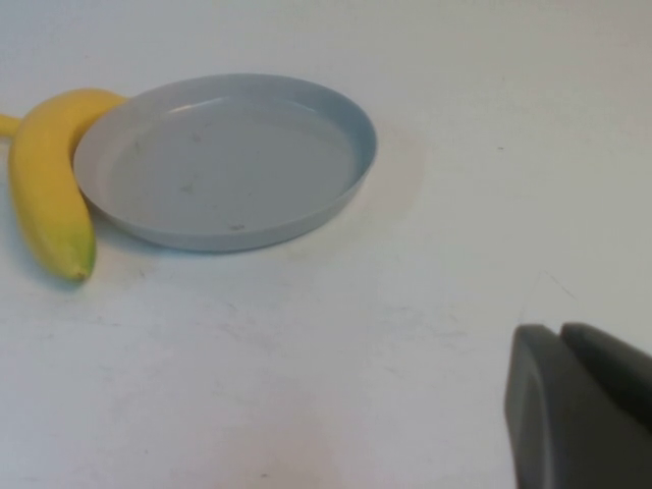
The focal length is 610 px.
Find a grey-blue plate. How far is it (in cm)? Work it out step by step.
Position in the image: (220, 162)
Edges: (73, 163), (371, 163)
Apparent size = 371 - 73 = 298 px
Actual size ≈ 16.4 cm
Distance = focal length * actual size / apparent size = 610 * 16.4 / 298 = 33.6 cm
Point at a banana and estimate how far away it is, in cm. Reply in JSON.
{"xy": [51, 208], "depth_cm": 29.7}
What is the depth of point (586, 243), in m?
0.320
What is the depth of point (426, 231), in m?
0.327
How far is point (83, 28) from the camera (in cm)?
52.2
